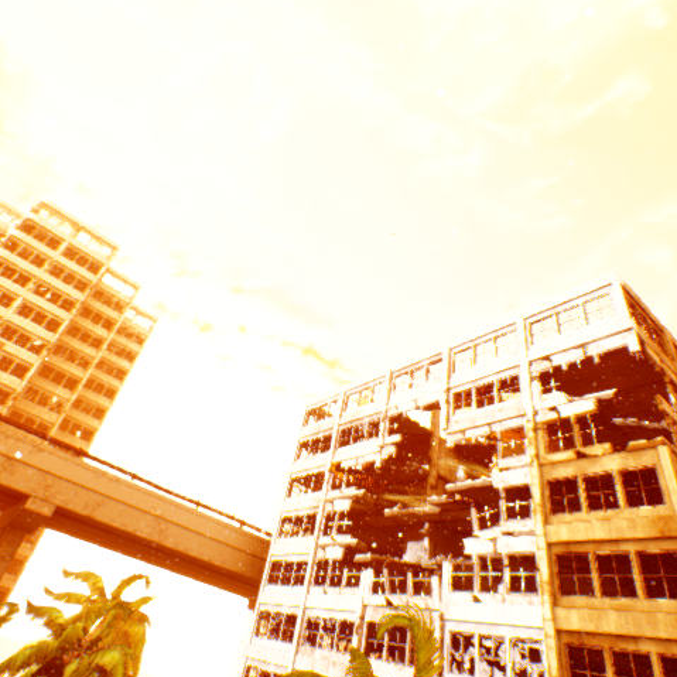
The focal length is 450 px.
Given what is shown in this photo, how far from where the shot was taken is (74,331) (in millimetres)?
52766

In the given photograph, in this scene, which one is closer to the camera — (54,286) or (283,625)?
(283,625)

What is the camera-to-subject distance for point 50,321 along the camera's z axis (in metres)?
48.9

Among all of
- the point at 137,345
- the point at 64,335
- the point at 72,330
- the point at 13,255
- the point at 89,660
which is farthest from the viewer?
the point at 137,345

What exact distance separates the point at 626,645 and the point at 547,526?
4430 mm

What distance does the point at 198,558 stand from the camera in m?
32.5

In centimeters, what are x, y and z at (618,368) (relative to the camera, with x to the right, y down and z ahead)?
(1423, 144, 2444)

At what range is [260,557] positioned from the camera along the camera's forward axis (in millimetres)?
35063

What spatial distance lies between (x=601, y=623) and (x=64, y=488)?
94.0 ft

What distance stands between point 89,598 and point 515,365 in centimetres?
3467

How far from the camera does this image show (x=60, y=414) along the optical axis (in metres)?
48.7

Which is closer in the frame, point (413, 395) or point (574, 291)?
point (574, 291)

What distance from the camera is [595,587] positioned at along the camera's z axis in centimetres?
1751

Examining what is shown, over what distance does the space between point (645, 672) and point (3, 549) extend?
35.8 meters

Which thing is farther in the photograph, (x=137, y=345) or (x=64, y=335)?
(x=137, y=345)

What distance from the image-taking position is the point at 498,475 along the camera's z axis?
74.0 feet

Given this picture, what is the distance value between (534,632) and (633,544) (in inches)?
195

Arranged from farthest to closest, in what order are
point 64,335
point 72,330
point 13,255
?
point 72,330 > point 64,335 > point 13,255

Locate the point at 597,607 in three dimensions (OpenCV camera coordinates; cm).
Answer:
(910, 949, 1719)

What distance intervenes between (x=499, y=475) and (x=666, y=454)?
22.2 feet

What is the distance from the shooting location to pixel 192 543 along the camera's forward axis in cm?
3211

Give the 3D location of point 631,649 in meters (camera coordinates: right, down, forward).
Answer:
(9.50, 10.13, 15.97)

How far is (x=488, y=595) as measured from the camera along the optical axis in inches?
792
